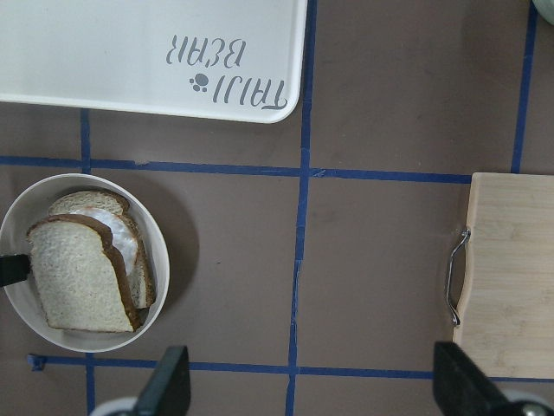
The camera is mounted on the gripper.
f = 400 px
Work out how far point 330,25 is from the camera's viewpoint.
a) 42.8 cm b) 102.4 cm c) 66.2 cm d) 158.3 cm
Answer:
a
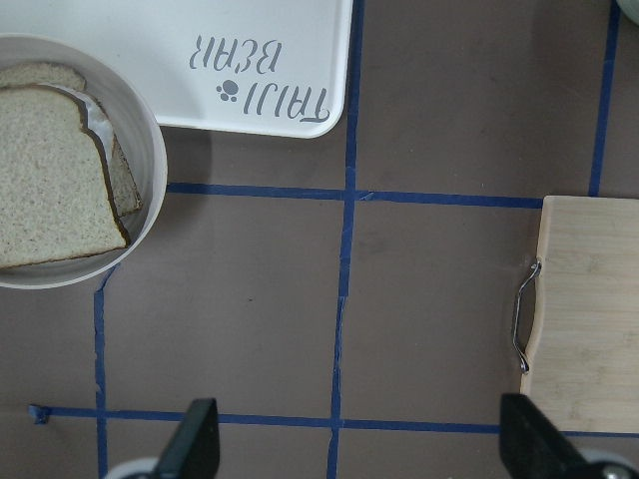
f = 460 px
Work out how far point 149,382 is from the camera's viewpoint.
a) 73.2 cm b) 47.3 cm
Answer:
b
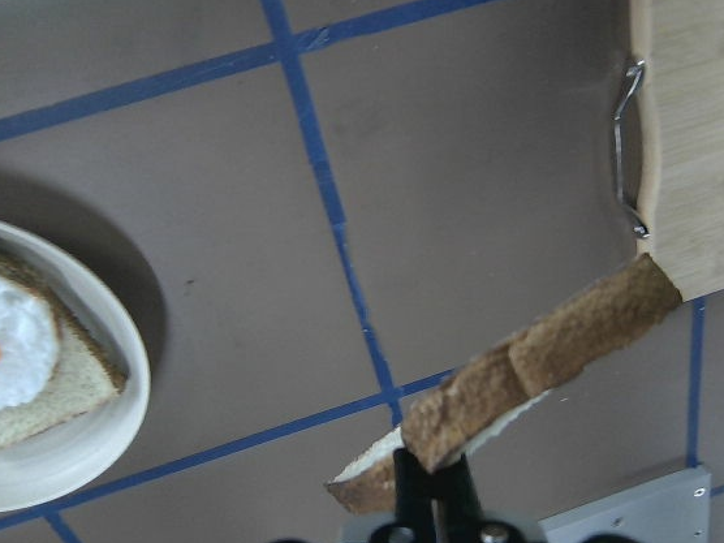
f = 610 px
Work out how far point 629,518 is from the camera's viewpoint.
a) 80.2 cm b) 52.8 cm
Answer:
b
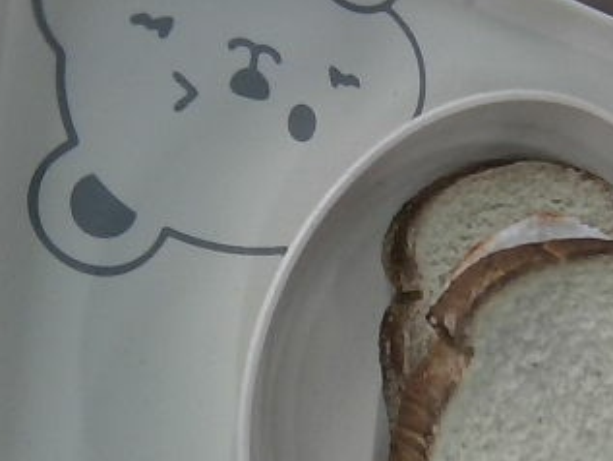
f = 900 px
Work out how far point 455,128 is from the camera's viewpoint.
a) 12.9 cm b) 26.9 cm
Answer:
b
